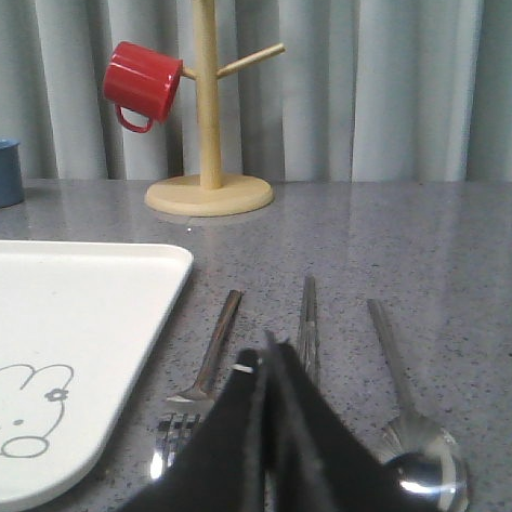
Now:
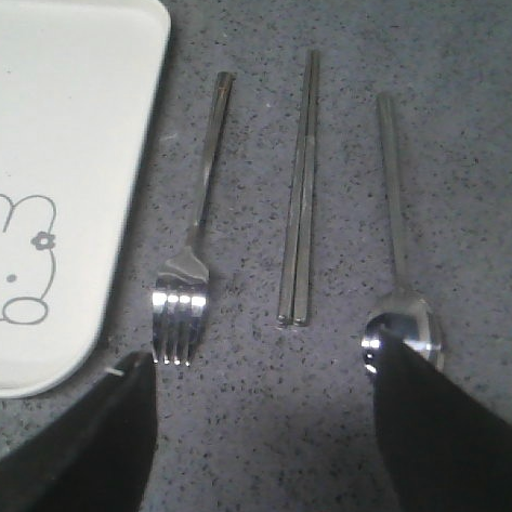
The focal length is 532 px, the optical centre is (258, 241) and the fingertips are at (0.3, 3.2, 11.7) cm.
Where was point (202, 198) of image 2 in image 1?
[212, 363]
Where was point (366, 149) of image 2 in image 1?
[362, 333]
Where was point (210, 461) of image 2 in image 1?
out of view
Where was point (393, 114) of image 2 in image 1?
[382, 310]
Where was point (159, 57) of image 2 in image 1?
[181, 280]
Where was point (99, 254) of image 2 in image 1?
[107, 404]
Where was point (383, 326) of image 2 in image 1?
[401, 468]
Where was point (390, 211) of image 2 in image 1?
[392, 371]
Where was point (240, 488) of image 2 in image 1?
out of view
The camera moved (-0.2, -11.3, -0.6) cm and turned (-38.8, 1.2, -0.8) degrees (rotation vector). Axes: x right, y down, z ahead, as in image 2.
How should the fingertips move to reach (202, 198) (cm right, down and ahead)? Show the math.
Same point in image 1: (212, 363)
Lens distortion: small
Without the rotation = (212, 363) rotated by (38.8, -1.2, 0.8) degrees = (197, -18)
Shift in y = -18 - 198 = -216 px
Pixels from centre = -18 - 241 = -259 px
Depth = (focal length * move down - pixels from centre * move ahead) / shift = (532 * (-11.3) - (-259) * (-0.6)) / (-216) = (-6011.6 - 155.4) / (-216) = -6167 / (-216) = 28.6 cm
Right of the camera = (x - centre x) * depth / focal length = (202 - 258) * 28.6 / 532 = -3.0 cm
Down from the camera = (y - centre y) * depth / focal length = (198 - 241) * 28.6 / 532 = -2.3 cm
From the fingertips = (right, down, depth) - fingertips = (-3.0, -2.3, 28.6) - (0.3, 3.2, 11.7) = (-3.3, -5.5, 16.9) cm
Between the fingers? no
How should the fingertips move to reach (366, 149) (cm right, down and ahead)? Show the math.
Same point in image 1: (362, 333)
Lens distortion: small
Without the rotation = (362, 333) rotated by (38.8, -1.2, 0.8) degrees = (364, -52)
Shift in y = -52 - 149 = -201 px
Pixels from centre = -52 - 241 = -293 px
Depth = (focal length * move down - pixels from centre * move ahead) / shift = (532 * (-11.3) - (-293) * (-0.6)) / (-201) = (-6011.6 - 175.8) / (-201) = -6187.4 / (-201) = 30.8 cm
Right of the camera = (x - centre x) * depth / focal length = (366 - 258) * 30.8 / 532 = 6.3 cm
Down from the camera = (y - centre y) * depth / focal length = (149 - 241) * 30.8 / 532 = -5.3 cm
From the fingertips = (right, down, depth) - fingertips = (6.3, -5.3, 30.8) - (0.3, 3.2, 11.7) = (6.0, -8.5, 19.1) cm
Between the fingers? no
